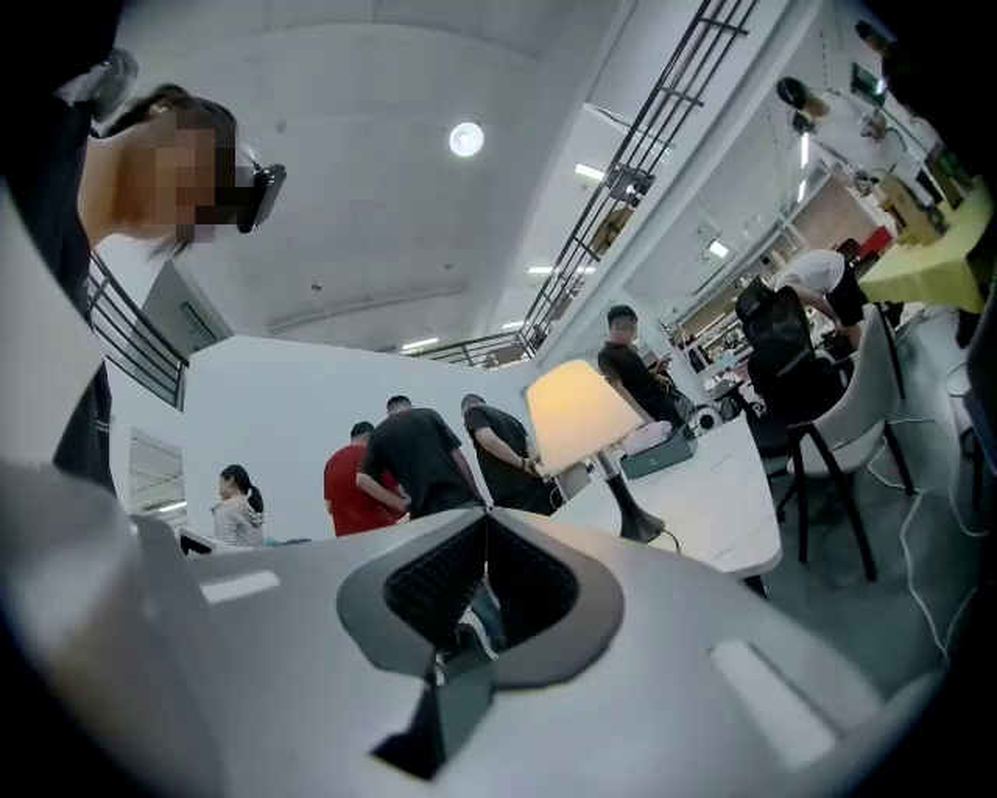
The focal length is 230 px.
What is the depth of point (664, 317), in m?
2.70
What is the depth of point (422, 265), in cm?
464.3
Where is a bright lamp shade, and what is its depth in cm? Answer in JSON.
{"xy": [580, 416], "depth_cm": 38.0}
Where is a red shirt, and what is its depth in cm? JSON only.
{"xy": [354, 511], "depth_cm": 127.0}
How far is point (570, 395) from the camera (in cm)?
40.3
